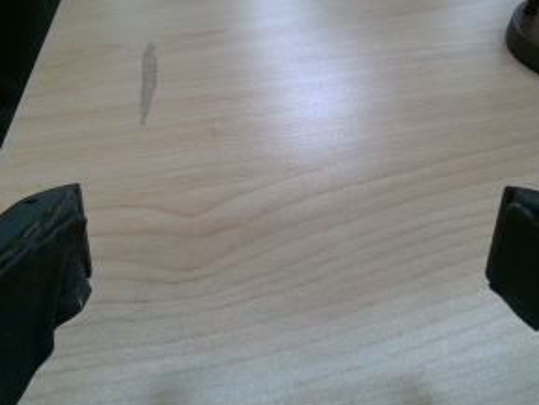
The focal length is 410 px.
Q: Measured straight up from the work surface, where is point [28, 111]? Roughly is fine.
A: 0 cm
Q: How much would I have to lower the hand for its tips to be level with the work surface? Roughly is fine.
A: 4 cm
